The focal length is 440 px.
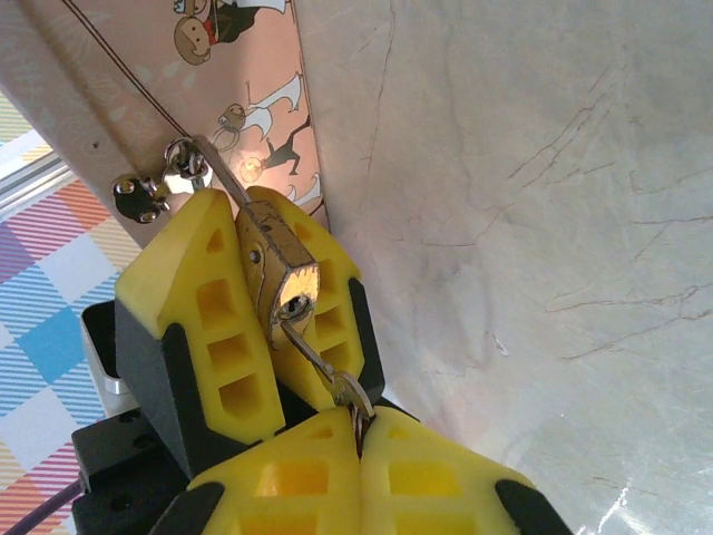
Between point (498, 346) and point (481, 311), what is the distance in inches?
0.75

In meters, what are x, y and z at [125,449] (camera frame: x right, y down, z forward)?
(-0.068, 0.054, 0.131)

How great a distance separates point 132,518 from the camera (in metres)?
0.112

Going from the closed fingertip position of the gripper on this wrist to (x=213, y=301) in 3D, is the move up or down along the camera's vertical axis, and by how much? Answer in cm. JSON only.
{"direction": "up", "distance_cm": 2.7}

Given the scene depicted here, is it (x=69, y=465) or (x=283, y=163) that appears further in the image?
(x=69, y=465)

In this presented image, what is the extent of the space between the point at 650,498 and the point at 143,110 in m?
0.218

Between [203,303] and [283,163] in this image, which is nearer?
[203,303]

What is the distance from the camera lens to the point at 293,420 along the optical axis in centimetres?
12.7

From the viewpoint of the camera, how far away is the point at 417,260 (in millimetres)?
189

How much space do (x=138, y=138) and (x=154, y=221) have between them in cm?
3.0

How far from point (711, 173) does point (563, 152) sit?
2.8 cm

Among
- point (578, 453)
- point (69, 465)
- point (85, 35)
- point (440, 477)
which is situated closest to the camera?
point (440, 477)

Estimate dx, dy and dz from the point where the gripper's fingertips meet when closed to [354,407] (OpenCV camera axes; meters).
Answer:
(-0.001, -0.007, -0.004)

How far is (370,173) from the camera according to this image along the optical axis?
0.173 metres

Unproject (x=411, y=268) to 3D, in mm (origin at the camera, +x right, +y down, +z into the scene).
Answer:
(27, 0, 198)

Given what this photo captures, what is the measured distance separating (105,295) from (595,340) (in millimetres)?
743

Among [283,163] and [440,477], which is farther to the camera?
[283,163]

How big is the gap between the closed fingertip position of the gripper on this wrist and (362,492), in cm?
3.2

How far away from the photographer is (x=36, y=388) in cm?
65.5

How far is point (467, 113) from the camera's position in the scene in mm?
112

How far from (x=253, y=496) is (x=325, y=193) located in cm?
17.6

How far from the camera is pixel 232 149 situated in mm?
162

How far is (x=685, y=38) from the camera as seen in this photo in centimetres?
6.6

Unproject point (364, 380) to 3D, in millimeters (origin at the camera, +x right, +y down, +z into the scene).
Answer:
(4, 33, 129)

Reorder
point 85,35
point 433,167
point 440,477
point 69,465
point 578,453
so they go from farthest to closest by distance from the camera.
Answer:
point 69,465, point 578,453, point 433,167, point 85,35, point 440,477

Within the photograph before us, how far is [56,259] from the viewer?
701 millimetres

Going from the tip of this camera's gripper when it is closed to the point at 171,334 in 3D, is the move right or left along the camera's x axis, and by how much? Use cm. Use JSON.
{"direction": "left", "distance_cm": 4.1}
